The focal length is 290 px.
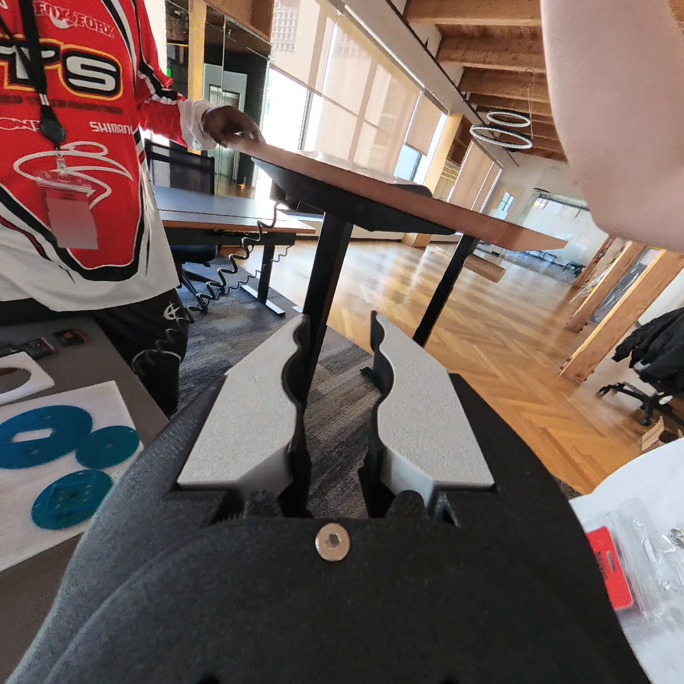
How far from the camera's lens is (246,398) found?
8.5 centimetres

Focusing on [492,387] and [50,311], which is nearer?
[50,311]

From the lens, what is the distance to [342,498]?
1.237 meters

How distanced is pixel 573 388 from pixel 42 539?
3.629m

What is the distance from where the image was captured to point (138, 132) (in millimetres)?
604

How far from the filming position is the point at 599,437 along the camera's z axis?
7.242 feet

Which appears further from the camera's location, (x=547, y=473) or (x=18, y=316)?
(x=18, y=316)

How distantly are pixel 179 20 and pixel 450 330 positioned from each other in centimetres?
357.6

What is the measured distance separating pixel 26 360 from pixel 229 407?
72.6cm

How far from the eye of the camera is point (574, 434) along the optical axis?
215.3 cm

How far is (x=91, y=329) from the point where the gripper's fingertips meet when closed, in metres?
0.790

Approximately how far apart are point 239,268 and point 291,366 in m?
3.357

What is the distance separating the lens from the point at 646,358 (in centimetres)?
263.9

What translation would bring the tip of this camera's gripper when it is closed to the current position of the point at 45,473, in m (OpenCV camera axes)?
(-0.411, 0.198, 0.246)

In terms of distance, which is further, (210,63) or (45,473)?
(210,63)

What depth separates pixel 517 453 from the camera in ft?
0.226

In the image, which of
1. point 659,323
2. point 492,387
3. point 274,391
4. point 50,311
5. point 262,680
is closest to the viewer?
point 262,680

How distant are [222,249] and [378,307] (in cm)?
200.9

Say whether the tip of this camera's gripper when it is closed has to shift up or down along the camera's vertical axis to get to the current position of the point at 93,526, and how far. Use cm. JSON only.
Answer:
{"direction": "down", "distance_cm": 5.1}

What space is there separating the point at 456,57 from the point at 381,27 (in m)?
1.613

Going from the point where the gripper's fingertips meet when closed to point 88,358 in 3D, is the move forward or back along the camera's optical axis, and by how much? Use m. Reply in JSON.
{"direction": "forward", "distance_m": 0.447}

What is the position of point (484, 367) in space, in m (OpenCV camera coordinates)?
(1.324, 0.240, 2.662)

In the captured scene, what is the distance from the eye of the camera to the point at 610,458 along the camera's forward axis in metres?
2.021

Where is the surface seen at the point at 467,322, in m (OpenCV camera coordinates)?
(1.574, -0.243, 3.598)

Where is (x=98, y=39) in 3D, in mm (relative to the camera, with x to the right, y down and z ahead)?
(-409, -508, 482)

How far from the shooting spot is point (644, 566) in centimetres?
21.8

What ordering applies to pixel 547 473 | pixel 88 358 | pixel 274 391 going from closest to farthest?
pixel 547 473 → pixel 274 391 → pixel 88 358
